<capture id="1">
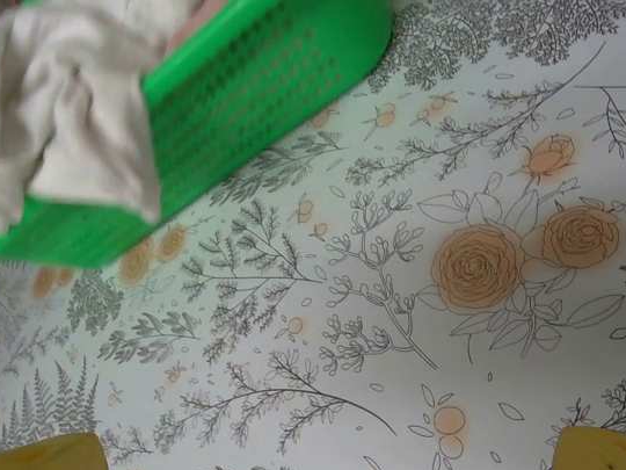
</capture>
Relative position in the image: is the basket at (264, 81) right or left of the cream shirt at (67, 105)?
right

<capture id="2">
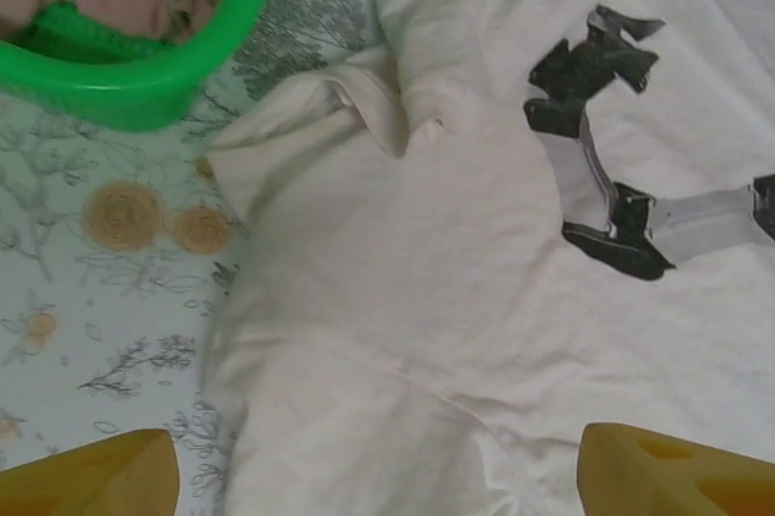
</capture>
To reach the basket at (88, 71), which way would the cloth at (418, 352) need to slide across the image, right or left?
left

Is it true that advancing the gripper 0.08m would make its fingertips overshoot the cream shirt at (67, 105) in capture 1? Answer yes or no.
No

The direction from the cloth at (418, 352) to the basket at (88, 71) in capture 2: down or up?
up

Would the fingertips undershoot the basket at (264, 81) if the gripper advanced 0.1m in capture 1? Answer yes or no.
Yes

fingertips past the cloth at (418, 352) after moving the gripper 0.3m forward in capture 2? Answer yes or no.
Yes

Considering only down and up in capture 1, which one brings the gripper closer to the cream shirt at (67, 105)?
up

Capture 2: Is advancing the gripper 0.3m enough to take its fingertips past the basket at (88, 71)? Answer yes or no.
Yes

